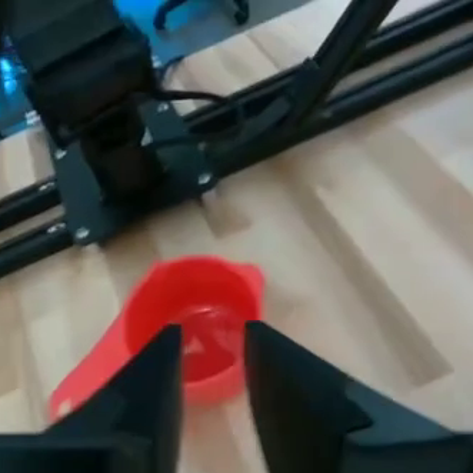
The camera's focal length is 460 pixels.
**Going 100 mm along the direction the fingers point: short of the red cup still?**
yes

